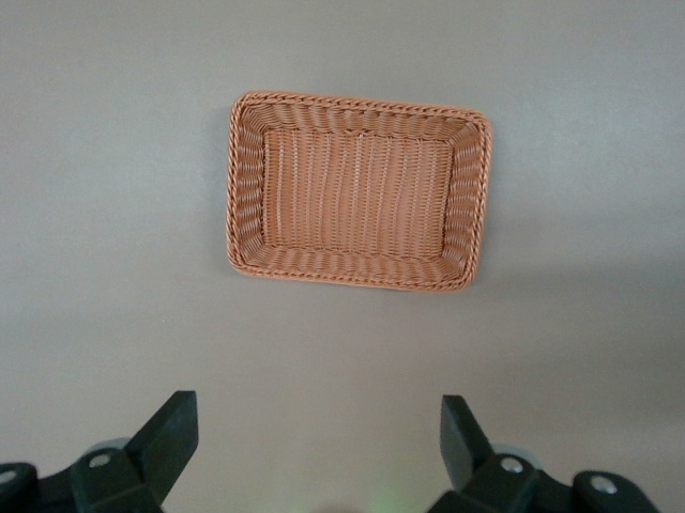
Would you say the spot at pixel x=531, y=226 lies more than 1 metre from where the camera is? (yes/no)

No

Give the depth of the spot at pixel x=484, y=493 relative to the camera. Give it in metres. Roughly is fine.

0.09 metres

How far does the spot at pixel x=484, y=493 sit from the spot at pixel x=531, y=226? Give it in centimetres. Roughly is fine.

60 centimetres

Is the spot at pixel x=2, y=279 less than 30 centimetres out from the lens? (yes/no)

No

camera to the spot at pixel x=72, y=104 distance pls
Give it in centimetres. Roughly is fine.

60 centimetres

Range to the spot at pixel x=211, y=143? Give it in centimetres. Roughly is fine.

61 centimetres

